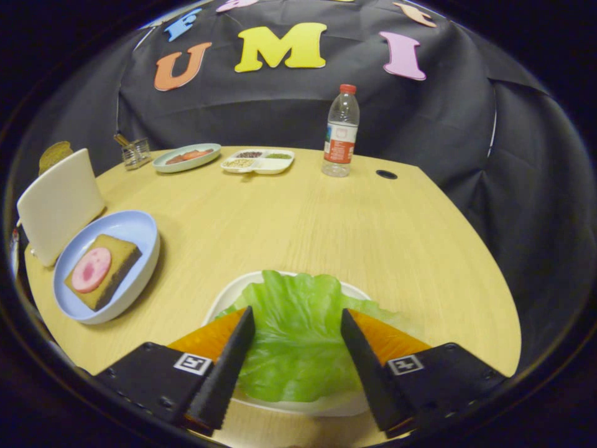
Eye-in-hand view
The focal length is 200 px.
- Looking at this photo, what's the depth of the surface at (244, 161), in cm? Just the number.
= 46.6
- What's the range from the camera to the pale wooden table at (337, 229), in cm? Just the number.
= 27.5
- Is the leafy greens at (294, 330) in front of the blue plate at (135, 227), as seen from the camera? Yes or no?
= Yes.
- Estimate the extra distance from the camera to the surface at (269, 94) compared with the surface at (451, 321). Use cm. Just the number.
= 46.3
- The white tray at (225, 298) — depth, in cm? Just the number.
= 16.6
